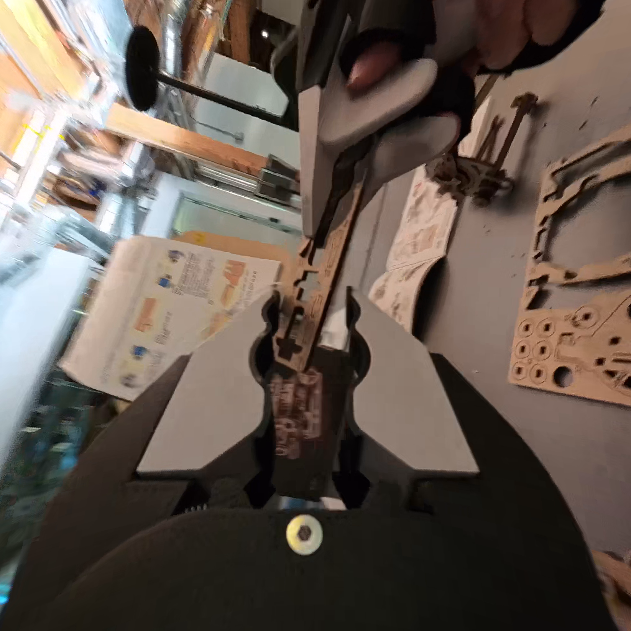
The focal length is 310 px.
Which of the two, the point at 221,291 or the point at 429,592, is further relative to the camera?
the point at 221,291

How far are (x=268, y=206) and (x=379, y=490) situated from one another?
477.6 cm

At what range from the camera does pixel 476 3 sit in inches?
4.84

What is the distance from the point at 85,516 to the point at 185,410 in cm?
2.6

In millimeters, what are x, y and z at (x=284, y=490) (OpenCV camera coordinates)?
(-40, 221, 389)

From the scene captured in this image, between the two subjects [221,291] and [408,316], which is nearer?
[408,316]

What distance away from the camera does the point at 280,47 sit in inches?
8.44

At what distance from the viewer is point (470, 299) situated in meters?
0.233

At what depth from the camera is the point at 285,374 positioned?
1.353 ft

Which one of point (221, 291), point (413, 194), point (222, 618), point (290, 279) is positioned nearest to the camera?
point (222, 618)

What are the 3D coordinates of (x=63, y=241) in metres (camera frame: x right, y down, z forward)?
(-2.371, -0.700, 2.901)

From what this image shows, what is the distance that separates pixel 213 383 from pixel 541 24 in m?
0.182

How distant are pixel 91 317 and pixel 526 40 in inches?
27.34

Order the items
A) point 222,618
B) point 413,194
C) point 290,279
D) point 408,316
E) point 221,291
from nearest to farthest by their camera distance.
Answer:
1. point 222,618
2. point 290,279
3. point 408,316
4. point 413,194
5. point 221,291

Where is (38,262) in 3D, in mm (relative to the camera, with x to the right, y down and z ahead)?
(-2160, -419, 2400)

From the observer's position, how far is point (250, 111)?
1860mm

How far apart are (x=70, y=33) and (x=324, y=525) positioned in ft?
11.883

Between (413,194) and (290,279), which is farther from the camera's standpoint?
(413,194)

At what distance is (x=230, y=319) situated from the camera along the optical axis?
0.508 metres

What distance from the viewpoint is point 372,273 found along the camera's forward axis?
0.496m

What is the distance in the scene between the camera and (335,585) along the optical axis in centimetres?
4.4

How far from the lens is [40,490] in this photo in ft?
11.239

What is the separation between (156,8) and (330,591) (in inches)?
209.39
